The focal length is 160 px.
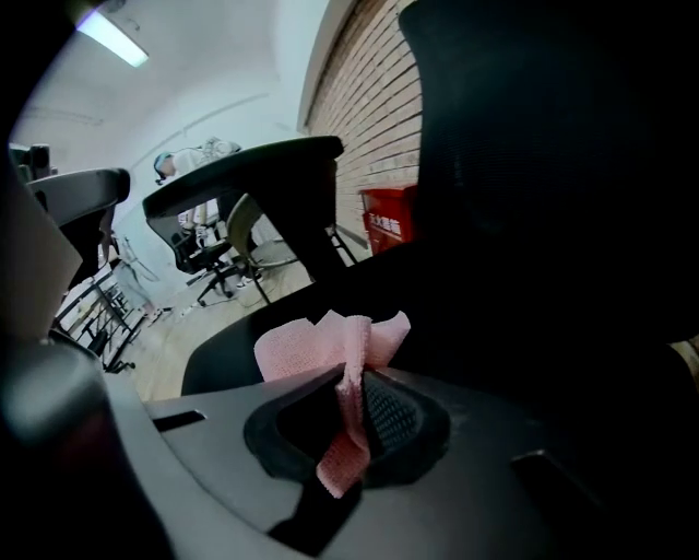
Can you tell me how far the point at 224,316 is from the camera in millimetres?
1048

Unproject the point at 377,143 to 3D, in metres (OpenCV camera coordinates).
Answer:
(0.126, -0.663, 0.654)

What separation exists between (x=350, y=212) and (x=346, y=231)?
14.09 inches

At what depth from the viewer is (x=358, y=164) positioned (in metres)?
0.925

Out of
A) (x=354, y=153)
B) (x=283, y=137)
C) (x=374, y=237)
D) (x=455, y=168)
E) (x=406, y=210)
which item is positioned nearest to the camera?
(x=455, y=168)

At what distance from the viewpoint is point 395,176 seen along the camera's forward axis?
65.2cm

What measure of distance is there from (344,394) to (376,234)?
626 millimetres

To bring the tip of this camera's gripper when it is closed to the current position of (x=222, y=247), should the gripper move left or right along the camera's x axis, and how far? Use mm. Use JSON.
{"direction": "left", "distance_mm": 1144}

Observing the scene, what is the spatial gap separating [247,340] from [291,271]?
1.286 meters

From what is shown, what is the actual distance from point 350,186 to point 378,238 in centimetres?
83.1

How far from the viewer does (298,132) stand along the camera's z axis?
5.564 feet

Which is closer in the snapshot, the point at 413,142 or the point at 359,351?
the point at 359,351

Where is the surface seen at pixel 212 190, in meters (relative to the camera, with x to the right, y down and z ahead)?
(-0.145, -0.094, 0.128)

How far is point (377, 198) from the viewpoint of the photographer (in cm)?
51.1

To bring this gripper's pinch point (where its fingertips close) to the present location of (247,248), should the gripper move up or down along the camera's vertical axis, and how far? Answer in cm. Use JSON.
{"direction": "up", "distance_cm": 16.5}

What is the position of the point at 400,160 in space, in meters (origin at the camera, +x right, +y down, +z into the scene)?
(0.202, -0.500, 0.576)

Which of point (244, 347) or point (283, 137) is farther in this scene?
point (283, 137)

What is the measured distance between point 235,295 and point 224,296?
0.613 ft

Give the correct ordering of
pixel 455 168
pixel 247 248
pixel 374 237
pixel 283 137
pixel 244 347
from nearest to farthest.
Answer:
pixel 244 347
pixel 455 168
pixel 247 248
pixel 374 237
pixel 283 137

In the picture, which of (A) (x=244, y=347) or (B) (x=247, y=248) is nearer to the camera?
(A) (x=244, y=347)

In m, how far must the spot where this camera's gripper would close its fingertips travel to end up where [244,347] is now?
0.108

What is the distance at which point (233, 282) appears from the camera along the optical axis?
1.538 metres

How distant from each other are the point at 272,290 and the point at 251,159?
117.5 centimetres

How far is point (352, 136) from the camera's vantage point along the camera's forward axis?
828mm

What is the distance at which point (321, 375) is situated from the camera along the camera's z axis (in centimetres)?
9.0

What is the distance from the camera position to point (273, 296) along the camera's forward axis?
109.3cm

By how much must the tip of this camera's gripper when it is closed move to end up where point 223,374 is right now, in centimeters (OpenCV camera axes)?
(-11.8, 3.8, 1.7)
